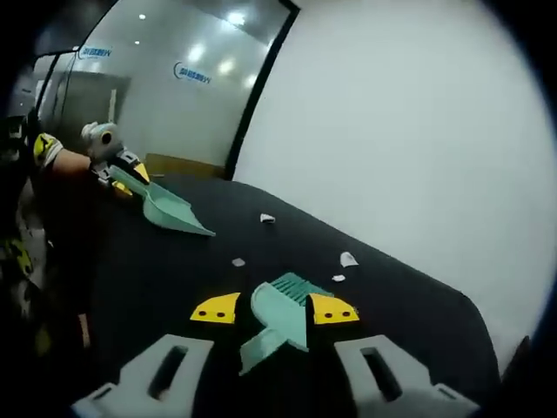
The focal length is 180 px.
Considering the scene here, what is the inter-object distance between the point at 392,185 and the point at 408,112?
285mm

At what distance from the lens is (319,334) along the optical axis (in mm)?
65

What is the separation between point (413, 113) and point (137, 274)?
2.681 ft

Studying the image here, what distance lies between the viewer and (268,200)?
74.2cm

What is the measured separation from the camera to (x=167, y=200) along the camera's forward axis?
12.91 inches

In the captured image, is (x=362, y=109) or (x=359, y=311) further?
(x=362, y=109)

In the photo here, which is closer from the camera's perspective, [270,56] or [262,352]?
[262,352]

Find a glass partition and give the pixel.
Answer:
[174,96]

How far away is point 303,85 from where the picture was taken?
80.1 centimetres

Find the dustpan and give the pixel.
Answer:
[170,209]

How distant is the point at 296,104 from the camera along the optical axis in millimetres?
828

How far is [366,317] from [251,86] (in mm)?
1285

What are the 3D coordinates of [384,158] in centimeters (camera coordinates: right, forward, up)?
(37.2, 54.6, 17.5)

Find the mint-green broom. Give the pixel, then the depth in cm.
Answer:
(283, 315), 17.0 cm

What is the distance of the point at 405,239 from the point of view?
1.596ft

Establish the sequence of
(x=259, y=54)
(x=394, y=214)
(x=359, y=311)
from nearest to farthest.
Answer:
(x=359, y=311), (x=394, y=214), (x=259, y=54)

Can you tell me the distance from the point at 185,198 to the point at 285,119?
2.217 feet

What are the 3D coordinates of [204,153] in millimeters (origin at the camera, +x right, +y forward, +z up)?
(-452, 1037, 343)

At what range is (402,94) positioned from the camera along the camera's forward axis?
0.47 m

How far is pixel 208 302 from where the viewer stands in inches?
3.37
